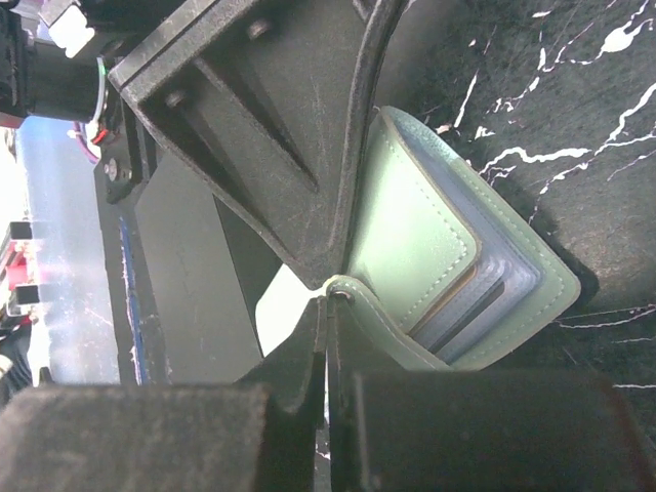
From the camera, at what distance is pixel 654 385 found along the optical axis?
10.9cm

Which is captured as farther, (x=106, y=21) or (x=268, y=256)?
(x=268, y=256)

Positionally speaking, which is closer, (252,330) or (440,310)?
(440,310)

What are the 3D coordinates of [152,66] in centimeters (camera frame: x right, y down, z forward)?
(-4.3, -4.4, 10.9)

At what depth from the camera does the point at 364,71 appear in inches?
4.31

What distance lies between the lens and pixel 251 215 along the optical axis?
13.6 cm

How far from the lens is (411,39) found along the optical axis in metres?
0.16

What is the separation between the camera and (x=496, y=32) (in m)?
0.14

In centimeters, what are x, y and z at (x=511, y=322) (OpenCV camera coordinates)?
(5.4, 2.2, 12.8)

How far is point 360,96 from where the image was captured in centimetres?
11.4

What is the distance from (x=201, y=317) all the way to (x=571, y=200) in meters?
0.18

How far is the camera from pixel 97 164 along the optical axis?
44.6 centimetres

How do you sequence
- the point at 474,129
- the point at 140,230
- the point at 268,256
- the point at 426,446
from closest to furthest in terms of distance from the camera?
the point at 426,446 → the point at 474,129 → the point at 268,256 → the point at 140,230

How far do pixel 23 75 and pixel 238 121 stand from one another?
0.32 metres

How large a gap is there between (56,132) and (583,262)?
0.63m

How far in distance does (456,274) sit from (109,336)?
41.4 cm

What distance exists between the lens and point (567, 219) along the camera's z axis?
0.404 feet

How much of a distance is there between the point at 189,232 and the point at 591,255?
7.64 inches

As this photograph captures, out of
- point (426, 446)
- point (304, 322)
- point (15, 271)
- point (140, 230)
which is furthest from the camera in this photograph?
point (15, 271)

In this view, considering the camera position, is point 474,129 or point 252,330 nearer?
point 474,129

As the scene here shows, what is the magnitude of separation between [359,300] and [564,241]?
62mm

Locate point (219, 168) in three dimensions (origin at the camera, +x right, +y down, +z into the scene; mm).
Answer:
(-32, -23, 132)

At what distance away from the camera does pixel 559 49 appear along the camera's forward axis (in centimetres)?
12.3
